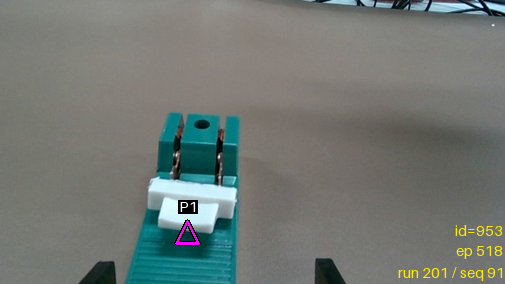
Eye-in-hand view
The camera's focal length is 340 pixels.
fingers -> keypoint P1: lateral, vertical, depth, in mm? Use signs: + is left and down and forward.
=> +11, -25, -20
